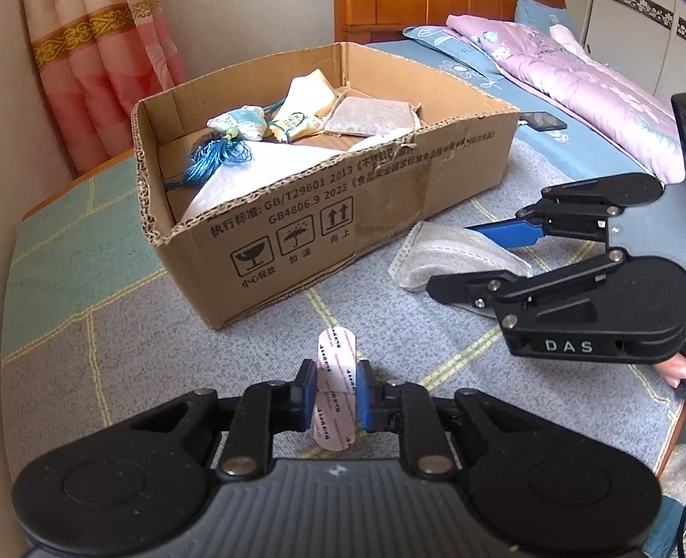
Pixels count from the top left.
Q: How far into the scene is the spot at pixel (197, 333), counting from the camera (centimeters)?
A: Approx. 18.1 centimeters.
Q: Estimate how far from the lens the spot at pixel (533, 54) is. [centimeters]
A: Approx. 77.2 centimeters.
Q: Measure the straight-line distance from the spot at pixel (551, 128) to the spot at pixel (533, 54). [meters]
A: Approx. 0.438 meters.
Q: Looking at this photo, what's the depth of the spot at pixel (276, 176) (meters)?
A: Approx. 0.228 meters.
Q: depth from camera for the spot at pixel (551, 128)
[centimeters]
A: Approx. 61.4 centimeters.
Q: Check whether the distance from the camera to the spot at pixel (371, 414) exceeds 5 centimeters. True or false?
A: True.
